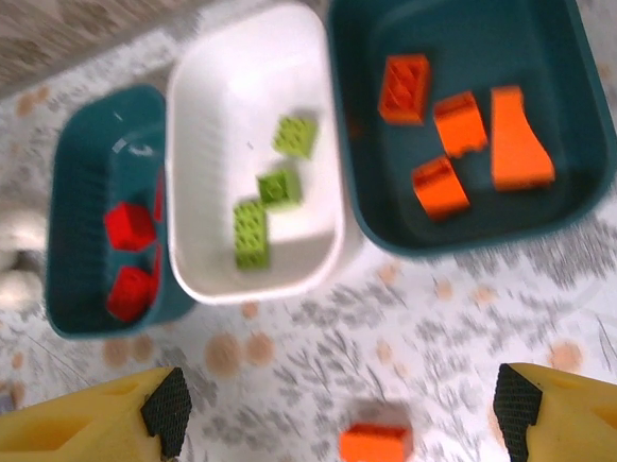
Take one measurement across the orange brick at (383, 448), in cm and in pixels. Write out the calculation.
True span: about 5.2 cm
Edge pixels: (339, 444), (411, 451)
Span in pixels = sqrt((411 - 339)^2 + (451 - 444)^2) = 72 px
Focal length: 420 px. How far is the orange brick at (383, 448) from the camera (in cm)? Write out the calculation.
Distance from the camera = focal length * true span / span in pixels = 420 * 5.2 / 72 = 30.3 cm
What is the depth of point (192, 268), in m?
0.360
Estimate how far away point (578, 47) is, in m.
0.252
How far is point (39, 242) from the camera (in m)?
0.500
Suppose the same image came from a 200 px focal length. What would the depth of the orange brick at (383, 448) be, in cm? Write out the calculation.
Distance from the camera = focal length * true span / span in pixels = 200 * 5.2 / 72 = 14.4 cm
